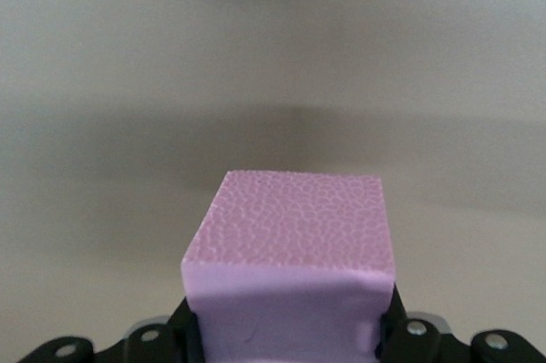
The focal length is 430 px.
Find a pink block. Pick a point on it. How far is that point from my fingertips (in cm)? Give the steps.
Where the fingertips would meet: pixel (296, 286), depth ≈ 16.4 cm
Pink block: pixel (289, 277), depth ≈ 11.9 cm
Ahead = object depth − fingertip depth = 11.9 − 16.4 = -4.5 cm
Right of the fingertips ≈ 0.1 cm
Down from the fingertips ≈ -1.9 cm
Distance = √(ahead² + right² + down²) = √((-4.5)² + 0.1² + (-1.9)²) = 4.9 cm
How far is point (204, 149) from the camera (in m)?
0.294
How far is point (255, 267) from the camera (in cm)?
11.8
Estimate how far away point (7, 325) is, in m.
0.401
